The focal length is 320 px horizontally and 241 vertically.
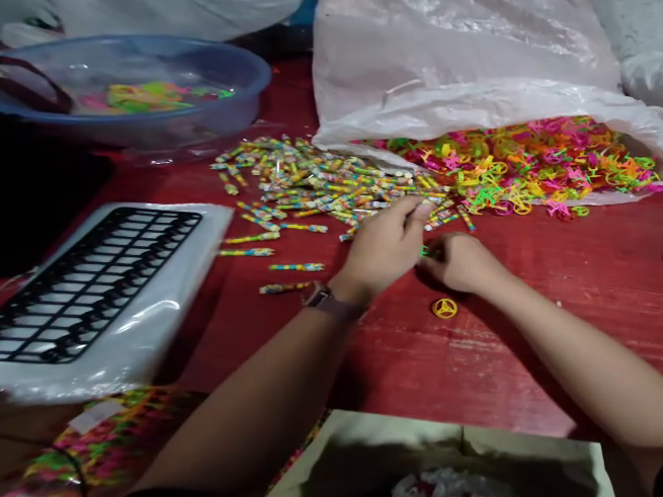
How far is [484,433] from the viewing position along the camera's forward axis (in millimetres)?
427

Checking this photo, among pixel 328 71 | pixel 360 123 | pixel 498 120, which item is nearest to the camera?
pixel 498 120

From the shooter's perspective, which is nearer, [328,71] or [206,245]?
[206,245]

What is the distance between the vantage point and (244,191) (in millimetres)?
589

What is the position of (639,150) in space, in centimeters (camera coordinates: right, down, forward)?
(58.6, -25.3, 43.5)

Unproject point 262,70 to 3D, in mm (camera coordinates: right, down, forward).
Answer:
(-120, -425, 634)

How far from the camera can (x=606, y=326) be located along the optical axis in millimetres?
328

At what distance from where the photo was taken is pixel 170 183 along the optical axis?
0.62 m

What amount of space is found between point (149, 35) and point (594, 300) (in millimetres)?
981

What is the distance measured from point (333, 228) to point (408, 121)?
0.23 metres

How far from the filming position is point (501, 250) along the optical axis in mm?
423

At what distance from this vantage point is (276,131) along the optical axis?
0.67 metres

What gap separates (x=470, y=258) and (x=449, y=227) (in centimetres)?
14.6

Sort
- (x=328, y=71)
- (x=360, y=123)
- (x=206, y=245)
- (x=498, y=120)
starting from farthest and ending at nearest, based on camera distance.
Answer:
(x=328, y=71) > (x=206, y=245) > (x=360, y=123) > (x=498, y=120)

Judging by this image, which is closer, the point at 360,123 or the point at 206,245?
the point at 360,123

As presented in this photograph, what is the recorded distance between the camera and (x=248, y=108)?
66.3 centimetres

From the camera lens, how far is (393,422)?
43.2 centimetres

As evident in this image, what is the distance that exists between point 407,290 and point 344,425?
9.41 inches

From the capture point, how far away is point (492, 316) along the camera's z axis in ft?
1.22

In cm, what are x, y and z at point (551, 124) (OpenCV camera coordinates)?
(29.8, -23.6, 36.1)

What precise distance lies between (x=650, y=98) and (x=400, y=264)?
0.89 meters

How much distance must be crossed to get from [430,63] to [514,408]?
56.3 centimetres
